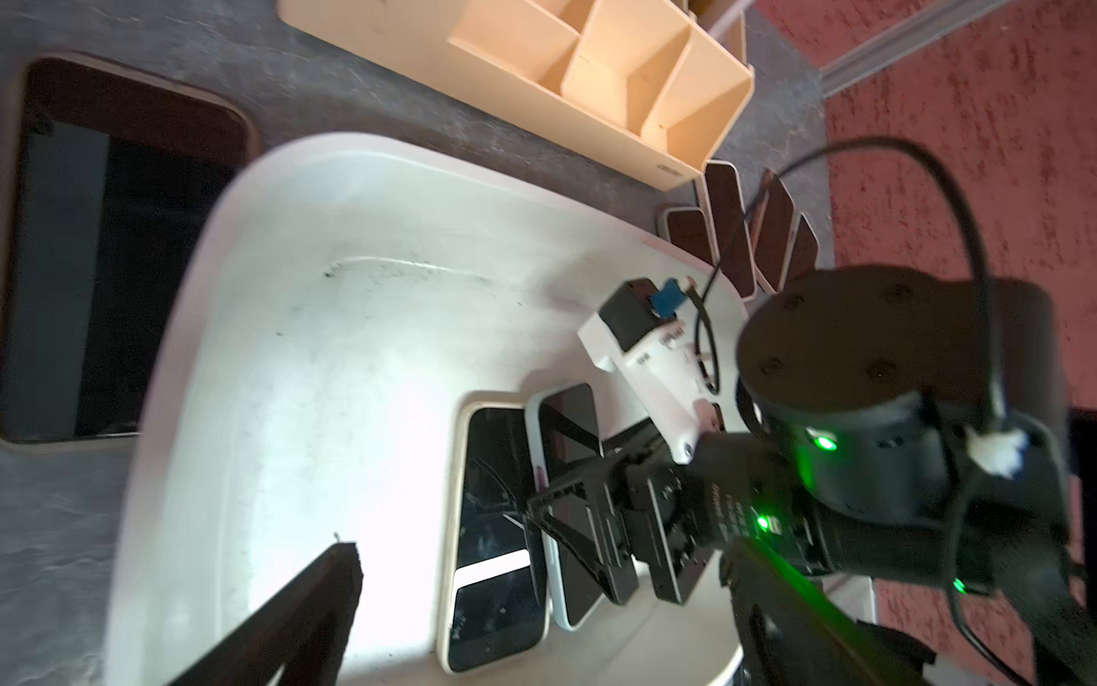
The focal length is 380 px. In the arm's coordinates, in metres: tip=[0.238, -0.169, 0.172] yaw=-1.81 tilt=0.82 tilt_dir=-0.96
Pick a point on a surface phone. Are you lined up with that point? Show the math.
Surface phone: pixel (119, 249)
Going straight down, the gripper lands at: (388, 459)
Offset right in the picture ≈ -0.115 m
Offset up in the picture ≈ 0.095 m
Picture right, in the arm's axes = (cos(yaw), sin(yaw)) = (cos(-1.81), sin(-1.81)) = (-0.237, -0.972)
Picture up, in the arm's axes = (-sin(yaw), cos(yaw)) = (0.972, -0.237)
Move = offset right × picture right + offset up × picture up = -0.115 × (-0.237, -0.972) + 0.095 × (0.972, -0.237) = (0.120, 0.089) m
New position = tip + move = (0.238, -0.169) + (0.120, 0.089) = (0.358, -0.080) m
Length of the move = √(0.120² + 0.089²) = 0.149 m
Lined up (within 0.02 m)? 0.149 ≥ 0.02, so no
